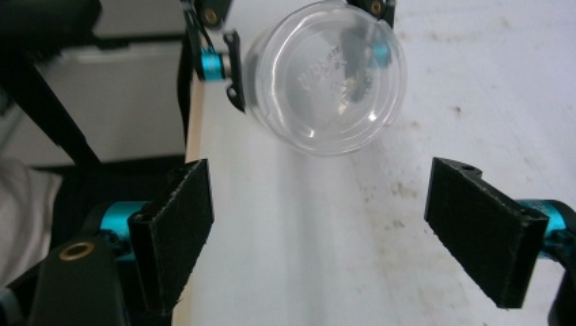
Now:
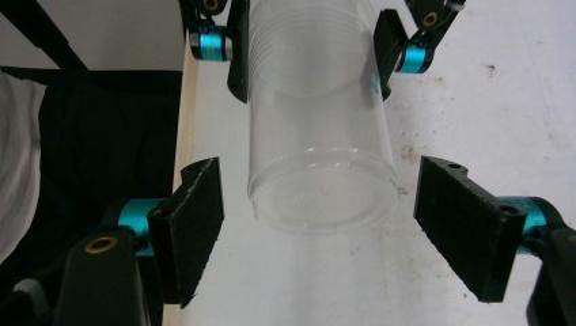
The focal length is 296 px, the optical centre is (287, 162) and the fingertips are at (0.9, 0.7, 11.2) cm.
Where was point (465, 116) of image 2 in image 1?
[444, 151]
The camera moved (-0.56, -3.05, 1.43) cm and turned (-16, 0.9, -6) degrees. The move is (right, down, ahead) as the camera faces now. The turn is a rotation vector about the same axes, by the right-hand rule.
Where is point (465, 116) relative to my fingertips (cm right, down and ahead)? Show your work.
In image 1: (444, 151)
Lens distortion: small
With the camera's turn undone = (444, 151) rotated by (16, -0.9, 6) degrees = (449, 83)
Disparity in y = 83 - 116 = -33 px
Pixels from centre = 83 - 162 = -79 px
Depth = (focal length * move down - pixels from centre * move ahead) / disparity = (296 * (-3.05) - (-79) * 1.43) / (-33) = (-902.8 - (-112.97)) / (-33) = -789.83 / (-33) = 23.9 cm
Right of the camera = (x - centre x) * depth / focal length = (465 - 287) * 23.9 / 296 = 14.4 cm
Down from the camera = (y - centre y) * depth / focal length = (116 - 162) * 23.9 / 296 = -3.7 cm
From the fingertips = (right, down, depth) - fingertips = (14.4, -3.7, 23.9) - (0.9, 0.7, 11.2) = (13.5, -4.4, 12.7) cm
Between the fingers? no
